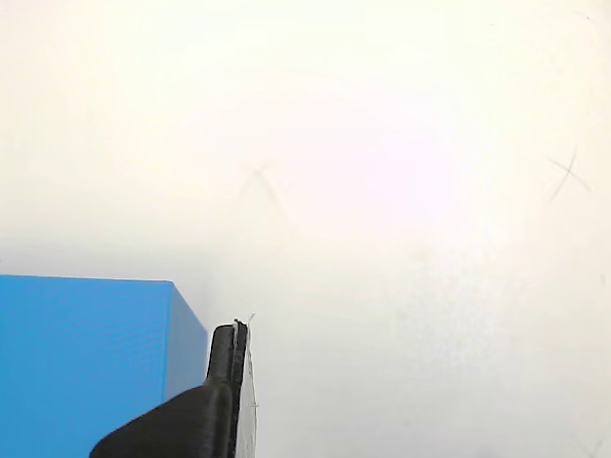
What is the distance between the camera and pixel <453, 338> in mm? 210
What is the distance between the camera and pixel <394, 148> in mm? 234
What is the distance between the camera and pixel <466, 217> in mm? 224
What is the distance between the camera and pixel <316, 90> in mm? 243
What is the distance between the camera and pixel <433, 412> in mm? 201
